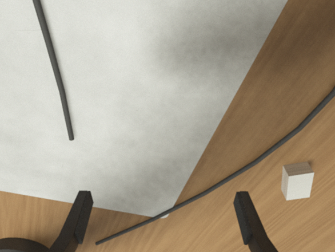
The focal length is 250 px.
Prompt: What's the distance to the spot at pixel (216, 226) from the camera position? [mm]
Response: Its depth is about 337 mm.

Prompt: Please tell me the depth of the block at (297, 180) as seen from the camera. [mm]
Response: About 257 mm.

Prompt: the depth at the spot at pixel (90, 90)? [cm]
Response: The spot at pixel (90, 90) sits about 20.6 cm away.

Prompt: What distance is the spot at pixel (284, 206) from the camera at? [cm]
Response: 31.1 cm.

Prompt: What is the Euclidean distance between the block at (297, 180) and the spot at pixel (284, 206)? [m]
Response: About 0.070 m, straight-line.

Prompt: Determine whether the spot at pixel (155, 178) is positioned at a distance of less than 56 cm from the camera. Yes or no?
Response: yes

